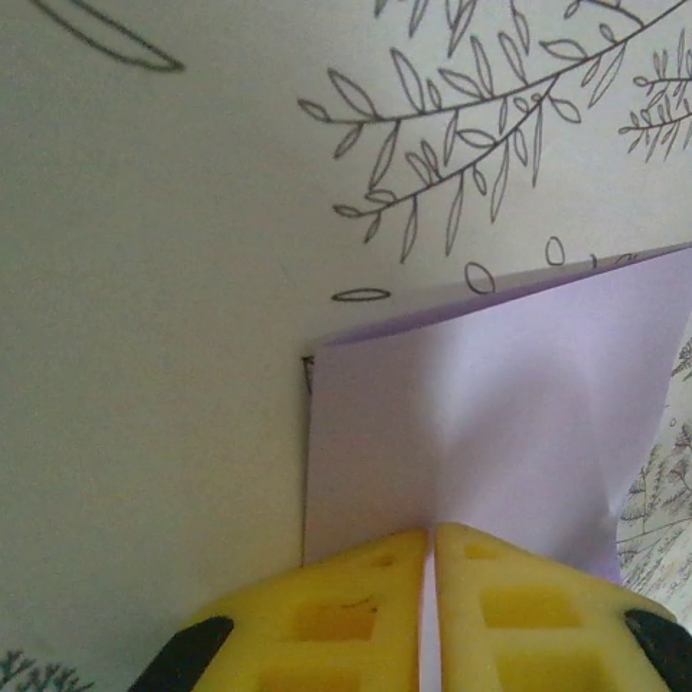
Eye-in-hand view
The end effector points straight at the paper @ 515,418 after shifting 1.5 cm right and 1.9 cm up.
Depth-wise, along the approach, the paper @ 515,418 lies in front of the fingers by 1.2 cm.
